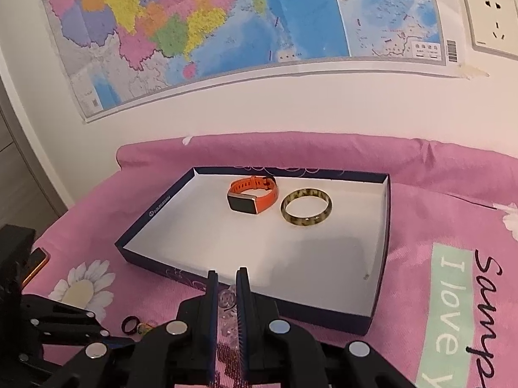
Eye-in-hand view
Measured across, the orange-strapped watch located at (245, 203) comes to 6.4 centimeters.
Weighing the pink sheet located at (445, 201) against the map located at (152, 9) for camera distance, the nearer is the pink sheet.
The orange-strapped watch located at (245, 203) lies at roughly 31.9 centimeters from the camera.
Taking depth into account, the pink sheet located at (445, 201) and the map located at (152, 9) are 55.5 centimeters apart.
